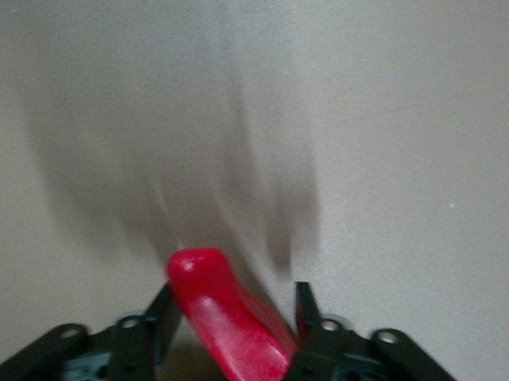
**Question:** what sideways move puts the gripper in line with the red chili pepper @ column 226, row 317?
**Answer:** 0.3 centimetres left

